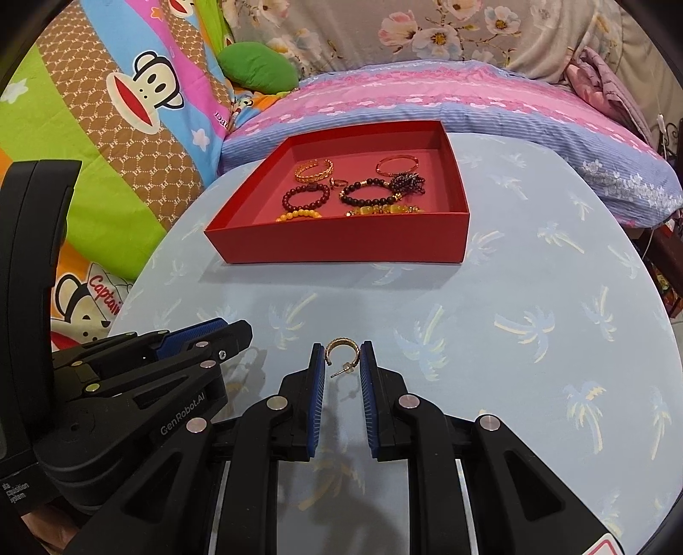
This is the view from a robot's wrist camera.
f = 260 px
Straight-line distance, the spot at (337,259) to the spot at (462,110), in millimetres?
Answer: 410 mm
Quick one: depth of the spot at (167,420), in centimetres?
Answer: 6.2 cm
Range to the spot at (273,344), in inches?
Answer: 7.8 in
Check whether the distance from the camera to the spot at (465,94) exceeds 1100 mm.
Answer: Nope
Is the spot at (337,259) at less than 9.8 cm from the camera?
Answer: Nope
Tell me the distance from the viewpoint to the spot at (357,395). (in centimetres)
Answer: 16.0 cm
